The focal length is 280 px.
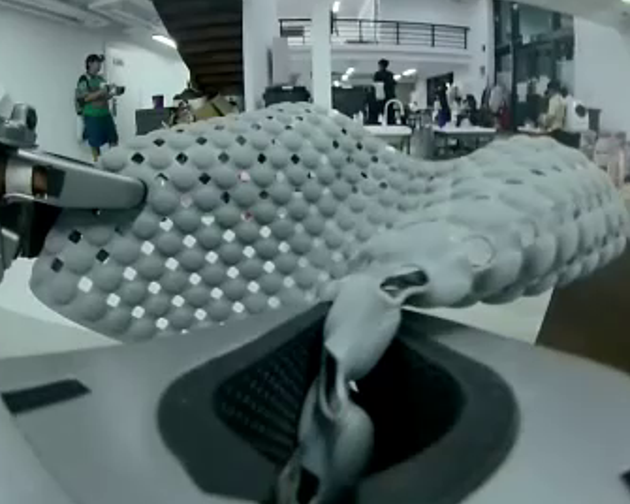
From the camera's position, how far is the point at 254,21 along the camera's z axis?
286.9 centimetres

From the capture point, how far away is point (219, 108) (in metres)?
2.93

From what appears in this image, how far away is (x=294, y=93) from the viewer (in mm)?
2975

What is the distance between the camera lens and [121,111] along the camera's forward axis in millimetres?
4143

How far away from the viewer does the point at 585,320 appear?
0.61 metres

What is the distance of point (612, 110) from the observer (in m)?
2.93

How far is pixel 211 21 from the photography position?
121.86 inches

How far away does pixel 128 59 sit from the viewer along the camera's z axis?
3.91 m

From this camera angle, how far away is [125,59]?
12.526ft
